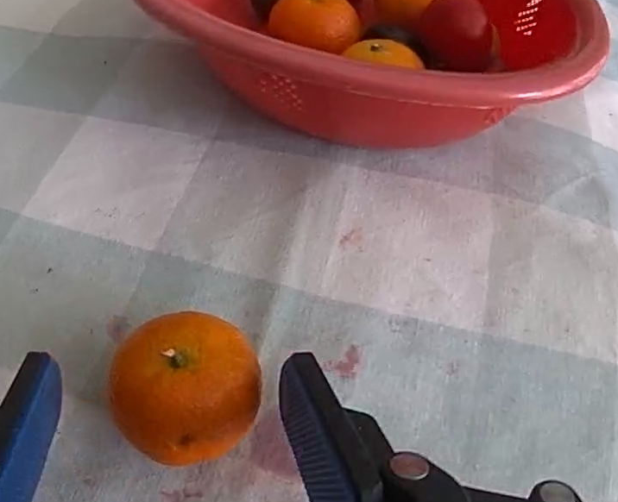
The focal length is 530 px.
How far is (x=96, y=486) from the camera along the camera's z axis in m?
0.120

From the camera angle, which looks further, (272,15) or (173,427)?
(272,15)

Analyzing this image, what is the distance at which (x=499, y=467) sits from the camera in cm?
13.4

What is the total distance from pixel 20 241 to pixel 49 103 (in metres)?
0.073

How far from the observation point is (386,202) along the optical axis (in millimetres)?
181

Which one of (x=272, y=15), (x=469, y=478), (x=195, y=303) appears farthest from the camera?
(x=272, y=15)

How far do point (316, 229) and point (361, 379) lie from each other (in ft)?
0.171

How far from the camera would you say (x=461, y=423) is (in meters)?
0.140

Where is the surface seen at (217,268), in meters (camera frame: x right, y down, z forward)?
(-0.028, 0.005, 0.161)

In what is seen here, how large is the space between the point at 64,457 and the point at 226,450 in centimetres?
4.6

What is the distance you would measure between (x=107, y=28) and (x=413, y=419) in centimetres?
22.3

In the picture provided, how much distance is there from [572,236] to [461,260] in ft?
0.162

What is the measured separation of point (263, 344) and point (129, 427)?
0.048m

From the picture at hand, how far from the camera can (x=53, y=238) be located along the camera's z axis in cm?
16.2

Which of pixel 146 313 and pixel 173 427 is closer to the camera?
pixel 173 427

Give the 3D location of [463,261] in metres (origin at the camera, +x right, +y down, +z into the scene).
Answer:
(0.052, 0.004, 0.170)

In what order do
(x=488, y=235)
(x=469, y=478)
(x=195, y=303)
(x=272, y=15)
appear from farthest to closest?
(x=272, y=15) > (x=488, y=235) > (x=195, y=303) > (x=469, y=478)

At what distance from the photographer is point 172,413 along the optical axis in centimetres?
10.8

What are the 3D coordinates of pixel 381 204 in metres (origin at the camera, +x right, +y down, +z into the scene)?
(0.025, -0.015, 0.180)

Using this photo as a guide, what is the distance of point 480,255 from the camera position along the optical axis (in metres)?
0.172

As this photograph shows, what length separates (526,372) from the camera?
5.91 inches

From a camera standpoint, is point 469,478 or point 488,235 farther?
point 488,235

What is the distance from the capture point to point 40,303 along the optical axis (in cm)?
14.8
